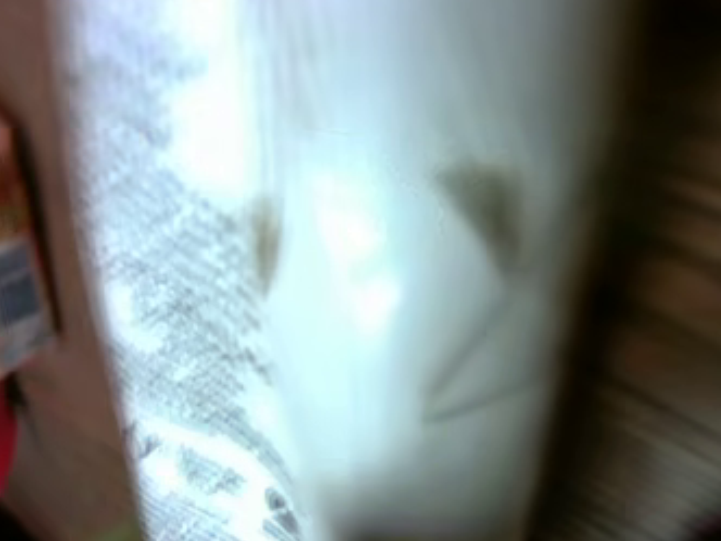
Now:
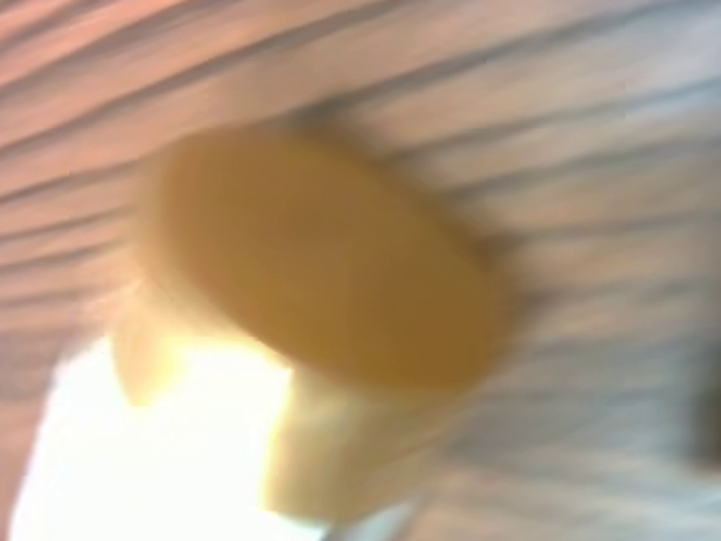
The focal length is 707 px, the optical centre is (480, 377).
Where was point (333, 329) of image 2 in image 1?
out of view
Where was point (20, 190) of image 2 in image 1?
out of view
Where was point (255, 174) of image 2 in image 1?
out of view
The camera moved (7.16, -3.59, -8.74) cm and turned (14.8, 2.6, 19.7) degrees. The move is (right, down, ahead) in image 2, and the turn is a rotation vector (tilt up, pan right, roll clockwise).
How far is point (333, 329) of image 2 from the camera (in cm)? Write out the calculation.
In image 1: out of view, so can't triangulate
Depth by eye: about 10.1 cm
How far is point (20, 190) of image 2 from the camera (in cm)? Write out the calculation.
In image 1: out of view, so can't triangulate
Depth by eye: about 13.7 cm
